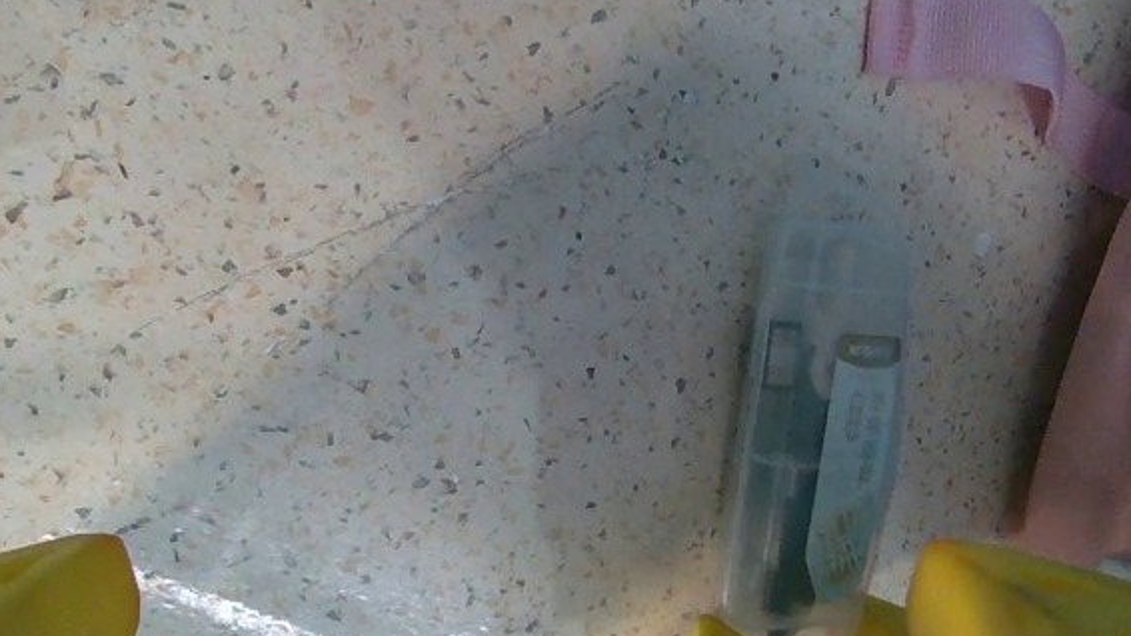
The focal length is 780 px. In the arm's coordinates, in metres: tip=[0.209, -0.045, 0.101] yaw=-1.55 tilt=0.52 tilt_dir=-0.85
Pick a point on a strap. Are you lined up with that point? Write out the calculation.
Strap: pixel (968, 27)
Spot straight below the gripper: (358, 394)
Offset right in the image ≈ 0.176 m
Offset up in the image ≈ 0.092 m
Image right, in the arm's axes = (cos(yaw), sin(yaw)) = (cos(-1.55), sin(-1.55)) = (0.021, -1.000)
Image up, in the arm's axes = (-sin(yaw), cos(yaw)) = (1.000, 0.021)
Move = offset right · image right + offset up · image up = 0.176 · (0.021, -1.000) + 0.092 · (1.000, 0.021) = (0.096, -0.174) m
Target = tip + move = (0.209, -0.045) + (0.096, -0.174) = (0.305, -0.219) m
Distance to move = √(0.096² + (-0.174)²) = 0.199 m
Lined up (within 0.02 m)? 0.199 ≥ 0.02, so no
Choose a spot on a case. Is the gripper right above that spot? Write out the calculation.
Case: pixel (818, 417)
Spot straight below the gripper: (358, 394)
Offset right in the image ≈ 0.116 m
Offset up in the image ≈ -0.013 m
Image right, in the arm's axes = (cos(yaw), sin(yaw)) = (cos(-1.55), sin(-1.55)) = (0.021, -1.000)
Image up, in the arm's axes = (-sin(yaw), cos(yaw)) = (1.000, 0.021)
Move = offset right · image right + offset up · image up = 0.116 · (0.021, -1.000) + (-0.013) · (1.000, 0.021) = (-0.011, -0.116) m
Target = tip + move = (0.209, -0.045) + (-0.011, -0.116) = (0.198, -0.161) m
Distance to move = √((-0.011)² + (-0.116)²) = 0.117 m
Lined up (within 0.02 m)? 0.117 ≥ 0.02, so no
